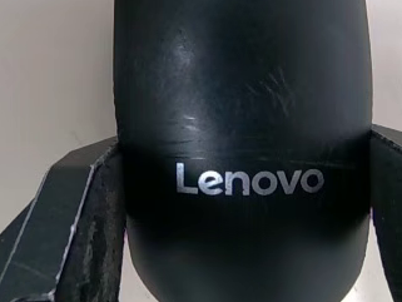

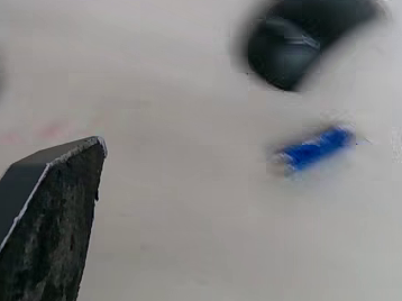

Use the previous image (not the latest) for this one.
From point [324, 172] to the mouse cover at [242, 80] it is 2.2 centimetres.
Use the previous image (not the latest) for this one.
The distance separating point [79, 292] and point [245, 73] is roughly 4.7 centimetres.
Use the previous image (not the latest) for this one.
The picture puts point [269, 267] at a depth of 8.8 centimetres.
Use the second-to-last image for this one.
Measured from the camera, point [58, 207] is 6.7 centimetres away.
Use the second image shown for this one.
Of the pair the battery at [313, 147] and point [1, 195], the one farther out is the battery at [313, 147].
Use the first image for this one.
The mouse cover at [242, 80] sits 8.7 centimetres from the camera.
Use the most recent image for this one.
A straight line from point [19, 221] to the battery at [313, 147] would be 18.8 centimetres long.
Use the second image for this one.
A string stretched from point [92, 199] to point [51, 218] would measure 2.3 centimetres.
